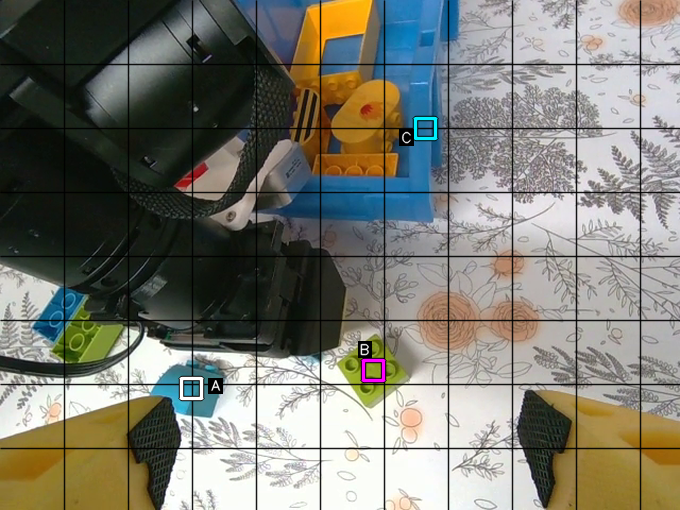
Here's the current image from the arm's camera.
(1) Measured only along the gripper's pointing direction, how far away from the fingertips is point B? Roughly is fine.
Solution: Approx. 0.13 m.
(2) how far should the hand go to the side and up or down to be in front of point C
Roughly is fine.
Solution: Right 0.05 m, then up 0.04 m.
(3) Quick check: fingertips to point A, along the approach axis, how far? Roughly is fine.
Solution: Approx. 0.14 m.
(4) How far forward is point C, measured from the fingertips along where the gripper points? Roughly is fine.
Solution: Approx. 0.16 m.
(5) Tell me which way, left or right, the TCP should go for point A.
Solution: Left.
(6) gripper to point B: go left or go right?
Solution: Right.
